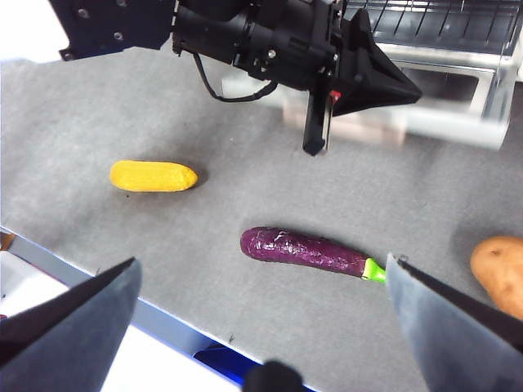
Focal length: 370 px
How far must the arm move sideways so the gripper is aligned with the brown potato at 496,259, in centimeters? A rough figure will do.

Should be 20 cm to the right.

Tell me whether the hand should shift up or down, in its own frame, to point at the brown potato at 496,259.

You'd move down.

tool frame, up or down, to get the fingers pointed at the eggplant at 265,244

Move down.

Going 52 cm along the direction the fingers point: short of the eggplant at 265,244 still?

No.

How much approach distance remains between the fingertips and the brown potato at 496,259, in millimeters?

Close to 167 mm.

